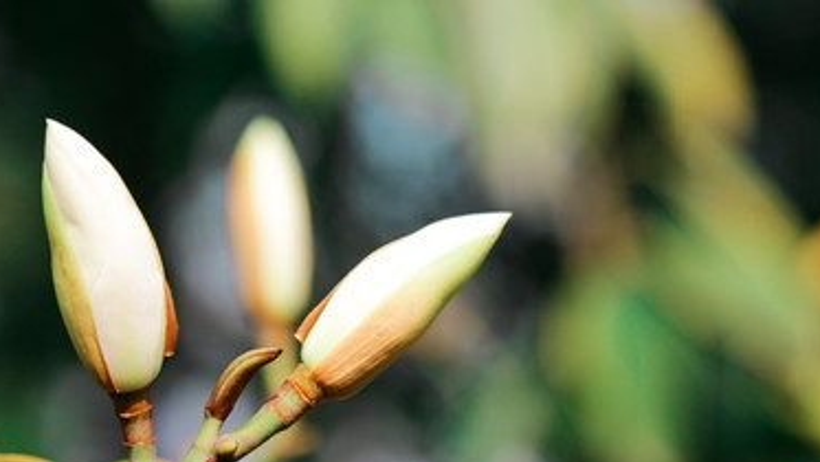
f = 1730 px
> Tell me the distance from the camera to the orange-tipped bud @ 271,225.
The camera is 31.3 cm from the orange-tipped bud @ 271,225.
> Measure the straight-line distance from the flower bud @ 104,267 to the orange-tipped bud @ 271,225.
They're about 8.7 cm apart.
> Camera-to-flower bud @ 104,267 range?
22.9 cm, roughly.
> I want to know how far the surface at 71,207 is from the camera.
The surface at 71,207 sits about 22.8 cm away.
> Does the surface at 275,416 sit beyond the 10 cm mark from the camera?
yes
